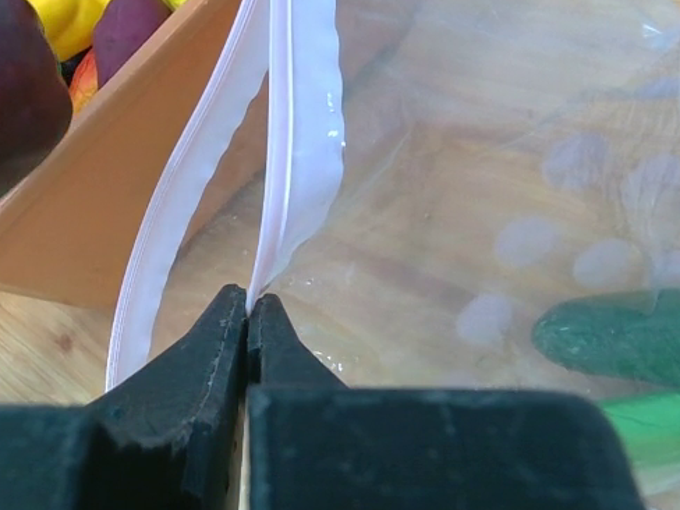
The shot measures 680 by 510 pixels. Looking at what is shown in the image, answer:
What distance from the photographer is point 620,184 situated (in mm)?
342

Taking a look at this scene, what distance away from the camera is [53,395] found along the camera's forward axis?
0.429 meters

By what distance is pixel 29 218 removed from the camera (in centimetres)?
28.3

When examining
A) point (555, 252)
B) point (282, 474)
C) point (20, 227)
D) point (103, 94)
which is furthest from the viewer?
point (555, 252)

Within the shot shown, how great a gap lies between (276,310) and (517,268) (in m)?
0.254

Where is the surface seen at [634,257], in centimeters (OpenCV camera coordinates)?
(15.3, 0.1, 32.9)

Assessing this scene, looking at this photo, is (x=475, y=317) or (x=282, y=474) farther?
(x=475, y=317)

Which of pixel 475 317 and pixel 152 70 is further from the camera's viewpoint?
pixel 475 317

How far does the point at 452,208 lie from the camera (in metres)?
0.374

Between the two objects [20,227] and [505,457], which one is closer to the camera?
[505,457]

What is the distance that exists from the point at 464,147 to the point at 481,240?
61mm

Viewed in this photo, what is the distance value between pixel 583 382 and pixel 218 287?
22.8 cm

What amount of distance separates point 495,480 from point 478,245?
1.111 feet

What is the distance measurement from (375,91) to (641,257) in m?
0.187

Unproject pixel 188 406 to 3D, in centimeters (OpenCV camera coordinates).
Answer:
(-2.0, 1.9, 7.6)

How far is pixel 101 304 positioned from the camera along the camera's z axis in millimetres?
396

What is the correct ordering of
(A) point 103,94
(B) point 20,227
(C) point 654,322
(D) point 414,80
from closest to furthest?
(A) point 103,94 < (B) point 20,227 < (C) point 654,322 < (D) point 414,80

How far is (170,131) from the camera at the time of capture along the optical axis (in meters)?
0.310

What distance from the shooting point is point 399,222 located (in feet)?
1.256

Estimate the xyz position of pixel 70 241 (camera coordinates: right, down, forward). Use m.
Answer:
(-0.150, -0.007, 0.319)

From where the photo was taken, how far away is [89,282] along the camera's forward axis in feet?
1.191

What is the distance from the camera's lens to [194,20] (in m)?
0.257
